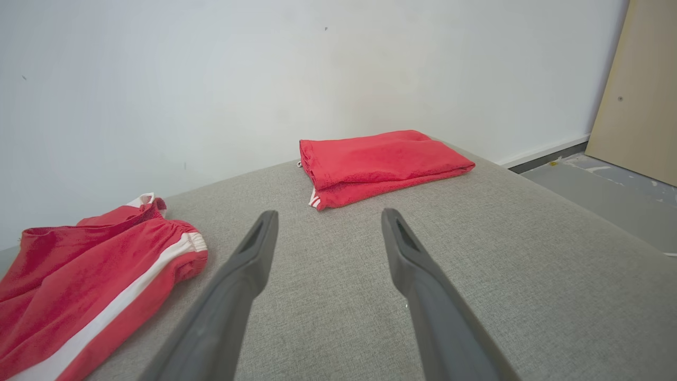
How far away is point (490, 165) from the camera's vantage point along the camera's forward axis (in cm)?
35.5

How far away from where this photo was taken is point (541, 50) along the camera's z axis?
69.8cm

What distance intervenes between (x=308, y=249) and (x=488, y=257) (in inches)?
6.47

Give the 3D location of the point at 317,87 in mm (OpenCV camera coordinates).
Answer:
(-45, -281, 587)

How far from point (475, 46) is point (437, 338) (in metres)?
0.805

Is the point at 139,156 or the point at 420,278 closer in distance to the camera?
the point at 420,278

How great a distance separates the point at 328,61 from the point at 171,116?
35.6 centimetres

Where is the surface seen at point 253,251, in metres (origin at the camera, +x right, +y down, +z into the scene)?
(-0.028, 0.013, 0.085)

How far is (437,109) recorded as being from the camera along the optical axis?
0.692m

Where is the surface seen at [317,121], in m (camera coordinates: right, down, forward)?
(-0.048, -0.214, 0.623)

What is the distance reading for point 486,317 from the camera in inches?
7.11

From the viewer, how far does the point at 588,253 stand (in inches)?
8.27

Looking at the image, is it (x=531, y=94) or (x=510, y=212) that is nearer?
(x=510, y=212)

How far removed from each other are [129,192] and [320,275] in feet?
1.911

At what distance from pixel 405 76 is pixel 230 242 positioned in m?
0.578

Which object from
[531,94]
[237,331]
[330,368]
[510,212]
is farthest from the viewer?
[531,94]

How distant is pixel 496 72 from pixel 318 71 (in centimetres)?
49.8

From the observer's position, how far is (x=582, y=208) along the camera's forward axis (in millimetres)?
258

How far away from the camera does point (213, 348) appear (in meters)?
0.058

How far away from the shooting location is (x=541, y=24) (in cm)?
66.2

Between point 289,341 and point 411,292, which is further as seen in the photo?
point 289,341

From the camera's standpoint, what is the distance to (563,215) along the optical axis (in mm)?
253

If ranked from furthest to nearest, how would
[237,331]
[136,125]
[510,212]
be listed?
[136,125] → [510,212] → [237,331]
